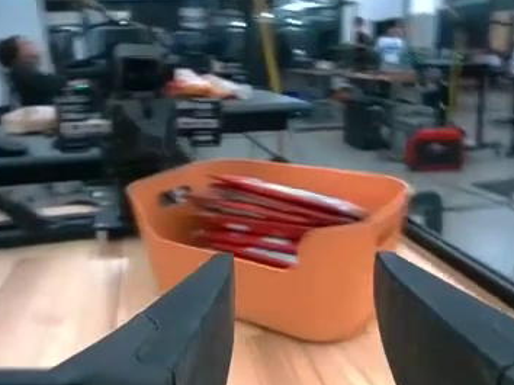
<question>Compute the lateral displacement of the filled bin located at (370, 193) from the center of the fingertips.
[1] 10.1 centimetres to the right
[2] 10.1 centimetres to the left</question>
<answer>1</answer>
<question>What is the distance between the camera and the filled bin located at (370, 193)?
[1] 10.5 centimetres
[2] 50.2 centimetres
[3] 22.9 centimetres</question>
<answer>2</answer>
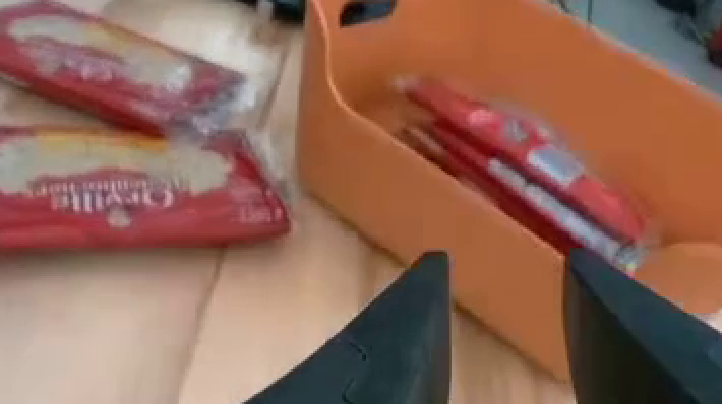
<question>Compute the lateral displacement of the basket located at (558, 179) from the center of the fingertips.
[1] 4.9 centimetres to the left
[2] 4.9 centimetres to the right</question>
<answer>2</answer>
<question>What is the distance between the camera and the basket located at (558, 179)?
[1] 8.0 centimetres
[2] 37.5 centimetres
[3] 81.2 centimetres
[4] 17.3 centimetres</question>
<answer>2</answer>
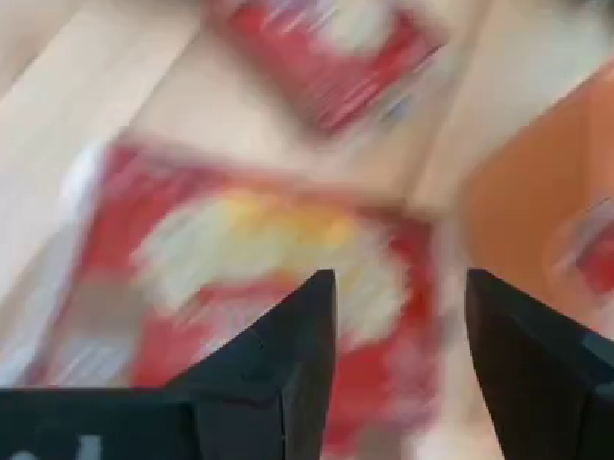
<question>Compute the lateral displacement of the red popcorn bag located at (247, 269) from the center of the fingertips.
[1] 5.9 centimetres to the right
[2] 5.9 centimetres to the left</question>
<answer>2</answer>
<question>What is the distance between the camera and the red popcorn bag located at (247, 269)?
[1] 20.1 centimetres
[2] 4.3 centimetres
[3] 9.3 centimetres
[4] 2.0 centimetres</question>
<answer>1</answer>
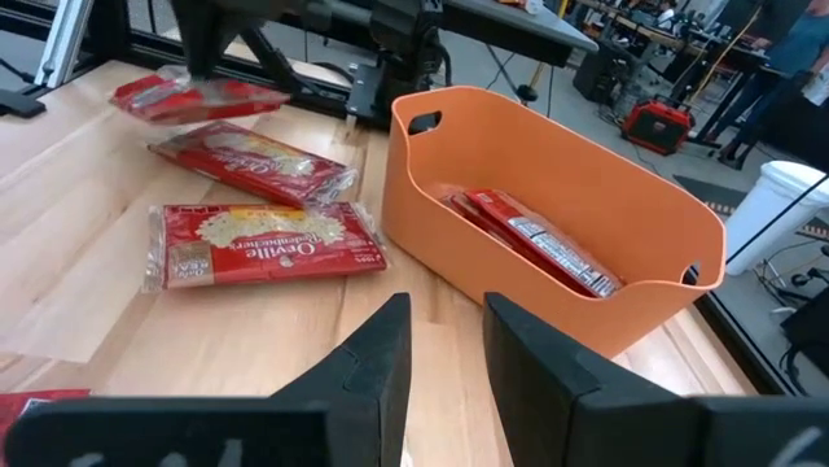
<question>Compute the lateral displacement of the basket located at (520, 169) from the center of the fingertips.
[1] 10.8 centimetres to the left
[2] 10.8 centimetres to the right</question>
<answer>2</answer>
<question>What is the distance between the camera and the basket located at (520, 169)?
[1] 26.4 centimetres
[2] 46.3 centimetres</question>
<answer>2</answer>
